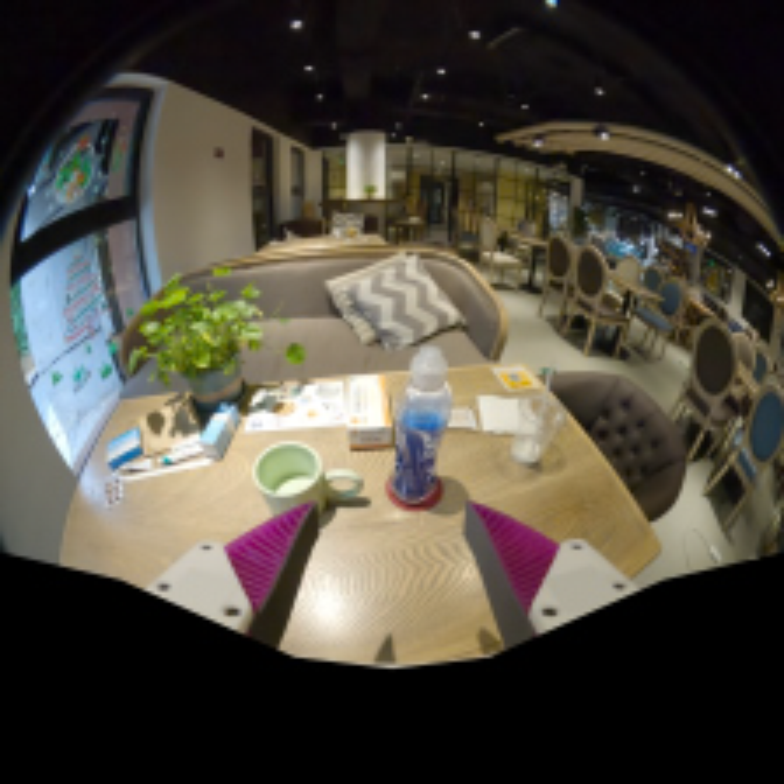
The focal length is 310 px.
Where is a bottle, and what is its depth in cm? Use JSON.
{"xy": [425, 407], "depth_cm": 34.6}
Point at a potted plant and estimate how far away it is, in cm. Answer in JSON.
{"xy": [201, 337], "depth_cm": 47.8}
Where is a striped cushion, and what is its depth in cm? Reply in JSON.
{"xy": [404, 306], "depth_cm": 130.6}
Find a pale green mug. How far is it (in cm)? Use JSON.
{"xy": [288, 474], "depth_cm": 45.7}
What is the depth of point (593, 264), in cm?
198.3
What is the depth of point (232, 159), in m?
2.032
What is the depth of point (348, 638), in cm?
27.1
